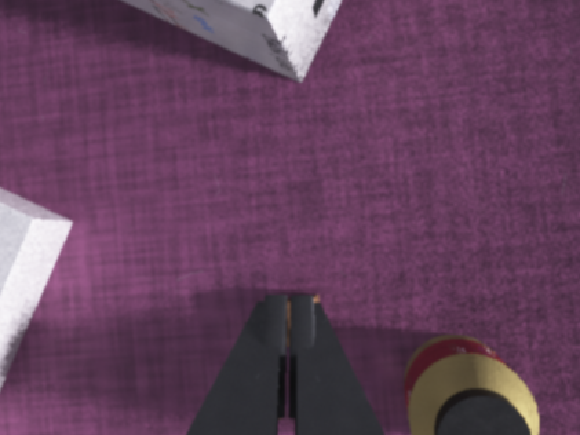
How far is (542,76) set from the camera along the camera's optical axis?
317 millimetres

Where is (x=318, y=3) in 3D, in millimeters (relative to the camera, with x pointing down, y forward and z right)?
(-90, 290, 12)

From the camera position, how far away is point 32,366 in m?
0.344

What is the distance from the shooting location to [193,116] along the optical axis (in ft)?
1.107

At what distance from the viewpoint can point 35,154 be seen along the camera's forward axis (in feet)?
1.140

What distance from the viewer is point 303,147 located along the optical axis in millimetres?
330

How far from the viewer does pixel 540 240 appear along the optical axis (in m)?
0.315

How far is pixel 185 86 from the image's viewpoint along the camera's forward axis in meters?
0.339

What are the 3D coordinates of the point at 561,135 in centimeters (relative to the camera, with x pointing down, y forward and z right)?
(-3.7, 31.5, 12.2)

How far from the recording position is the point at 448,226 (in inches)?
12.61
